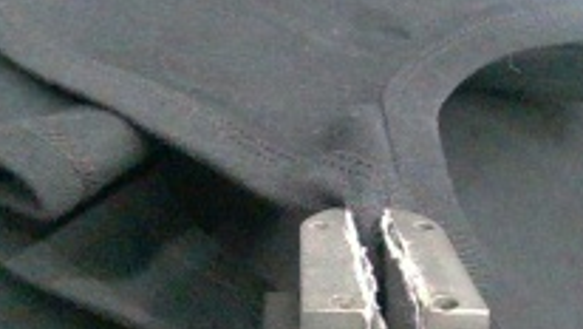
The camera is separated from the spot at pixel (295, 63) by 23.9 cm.
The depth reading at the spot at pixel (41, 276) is 16.4 cm.
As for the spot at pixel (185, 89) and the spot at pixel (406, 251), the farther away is the spot at pixel (185, 89).
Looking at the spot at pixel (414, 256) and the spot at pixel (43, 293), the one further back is the spot at pixel (43, 293).
